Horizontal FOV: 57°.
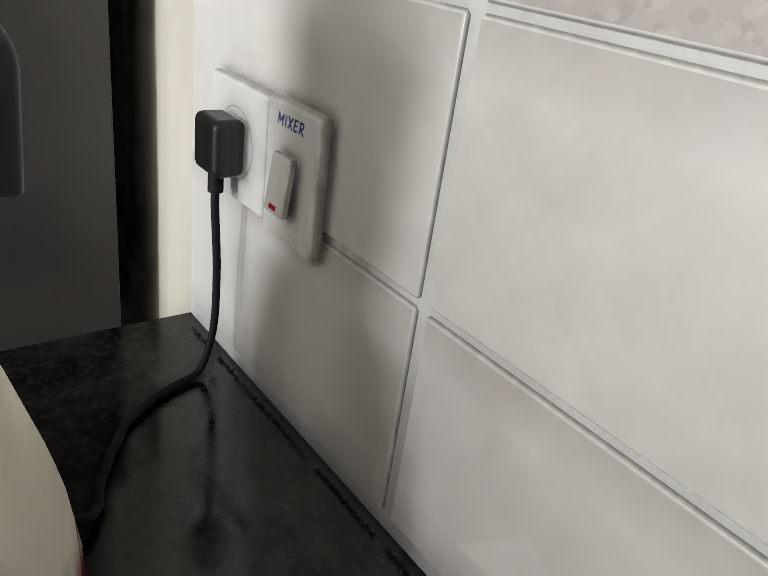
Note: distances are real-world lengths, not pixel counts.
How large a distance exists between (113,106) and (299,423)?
418 mm

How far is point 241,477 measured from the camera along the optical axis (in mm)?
469

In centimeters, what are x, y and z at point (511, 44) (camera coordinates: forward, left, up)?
(29.3, -5.3, 10.1)

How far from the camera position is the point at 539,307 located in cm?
30.6

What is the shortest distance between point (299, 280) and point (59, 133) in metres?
0.275

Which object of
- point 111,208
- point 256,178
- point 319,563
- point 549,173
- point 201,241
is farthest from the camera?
point 111,208

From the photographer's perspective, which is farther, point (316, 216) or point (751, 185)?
point (316, 216)

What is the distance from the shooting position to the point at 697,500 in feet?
0.866

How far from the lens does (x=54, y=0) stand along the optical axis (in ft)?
1.788

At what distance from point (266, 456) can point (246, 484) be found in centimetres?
3.0

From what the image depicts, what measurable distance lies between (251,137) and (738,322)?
330 millimetres

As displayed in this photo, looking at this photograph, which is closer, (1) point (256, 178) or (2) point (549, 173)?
(2) point (549, 173)

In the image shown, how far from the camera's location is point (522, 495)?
13.22 inches

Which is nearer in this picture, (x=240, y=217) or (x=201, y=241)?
(x=240, y=217)

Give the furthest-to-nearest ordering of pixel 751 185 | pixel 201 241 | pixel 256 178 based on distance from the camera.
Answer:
pixel 201 241 → pixel 256 178 → pixel 751 185

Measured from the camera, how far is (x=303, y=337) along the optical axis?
1.577 feet

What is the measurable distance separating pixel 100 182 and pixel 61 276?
3.73 inches

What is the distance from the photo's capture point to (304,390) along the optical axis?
1.618 feet

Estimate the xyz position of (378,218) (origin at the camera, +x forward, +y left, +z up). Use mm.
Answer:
(388, 3, 38)

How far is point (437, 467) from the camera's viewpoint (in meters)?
0.386

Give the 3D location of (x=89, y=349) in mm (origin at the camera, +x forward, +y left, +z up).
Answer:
(576, 240, -50)

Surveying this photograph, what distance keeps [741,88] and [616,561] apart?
0.193 m

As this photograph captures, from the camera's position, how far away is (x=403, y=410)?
40.6cm
